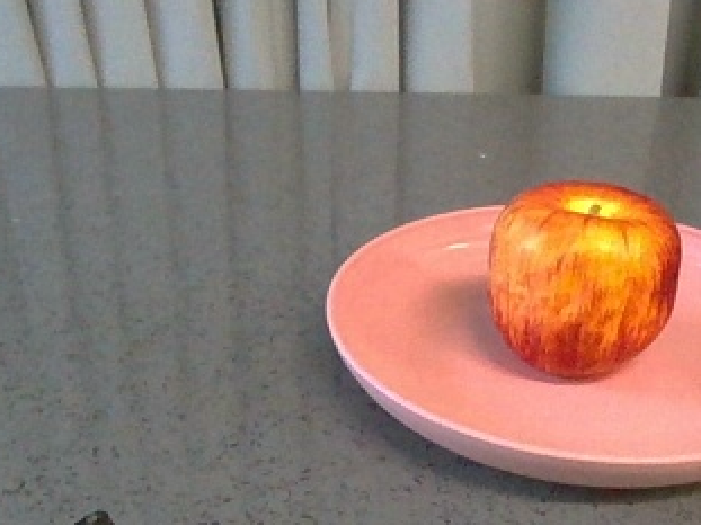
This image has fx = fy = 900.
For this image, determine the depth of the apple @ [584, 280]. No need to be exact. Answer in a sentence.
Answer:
The camera sees the apple @ [584, 280] at a depth of 0.30 metres.
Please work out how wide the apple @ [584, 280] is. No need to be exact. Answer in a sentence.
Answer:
The true width of the apple @ [584, 280] is 0.07 metres.
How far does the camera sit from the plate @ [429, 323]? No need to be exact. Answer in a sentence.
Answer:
The distance between the lens and the plate @ [429, 323] is 0.37 metres.
